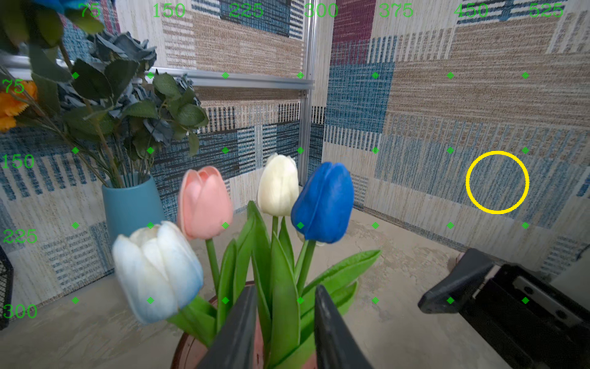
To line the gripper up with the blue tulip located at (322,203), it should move 2.2 cm right and 2.6 cm up.
